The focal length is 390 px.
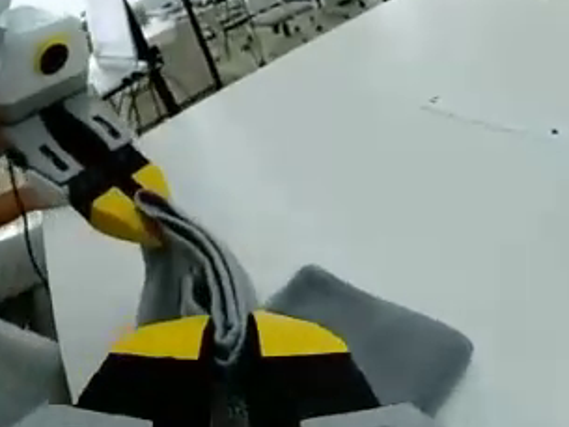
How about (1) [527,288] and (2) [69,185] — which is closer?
(2) [69,185]

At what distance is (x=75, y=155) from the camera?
0.256 m

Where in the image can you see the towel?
[198, 263]

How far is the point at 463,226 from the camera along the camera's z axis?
1.203 ft

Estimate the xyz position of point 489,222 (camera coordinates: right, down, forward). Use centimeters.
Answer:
(20.5, 1.8, 35.6)

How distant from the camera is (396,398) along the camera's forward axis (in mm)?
266

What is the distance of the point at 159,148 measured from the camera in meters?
0.733

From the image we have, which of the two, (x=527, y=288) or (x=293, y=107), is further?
(x=293, y=107)

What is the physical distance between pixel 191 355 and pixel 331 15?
4.251m

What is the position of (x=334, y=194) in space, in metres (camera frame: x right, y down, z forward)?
(0.060, -0.021, 0.470)

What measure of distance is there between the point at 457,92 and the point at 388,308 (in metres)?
0.387

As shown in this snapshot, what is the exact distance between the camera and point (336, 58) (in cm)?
81.5

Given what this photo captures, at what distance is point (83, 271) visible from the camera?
19.46 inches

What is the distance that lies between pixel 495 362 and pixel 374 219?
0.208 metres

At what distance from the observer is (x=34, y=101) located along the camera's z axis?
0.215 metres

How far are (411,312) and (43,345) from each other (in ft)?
1.278

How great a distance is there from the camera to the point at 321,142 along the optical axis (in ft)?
1.858

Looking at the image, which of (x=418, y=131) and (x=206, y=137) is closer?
(x=418, y=131)
